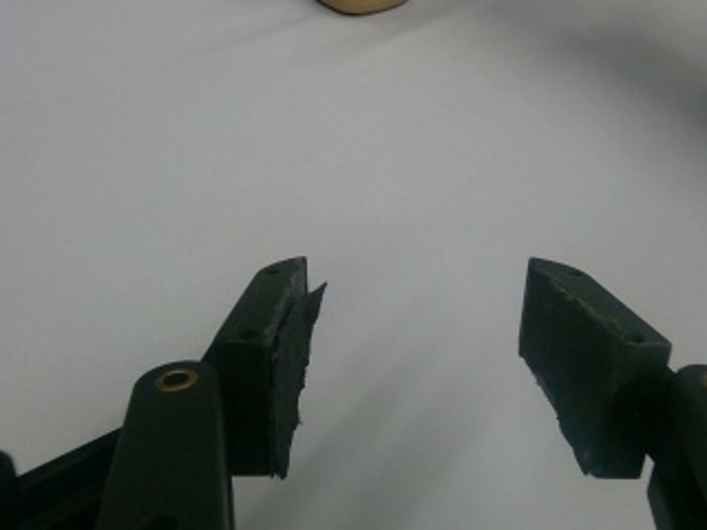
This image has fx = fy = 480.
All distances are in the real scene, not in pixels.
- What is the distance between the spot at 383,506 and the spot at 533,458, measured point to point? Round it. Write numbers in words.
- Six centimetres.
- How far back from the lens is the spot at 533,458? Round it. Write numbers in words.
- Seventeen centimetres.
- Estimate the camera's range to the spot at 36,277. Round it. Write numbers in words.
- Nineteen centimetres.
- Give an estimate of the distance between the spot at 29,45 and the spot at 507,336. Round it. Write numbers in words.
- Twenty-nine centimetres.
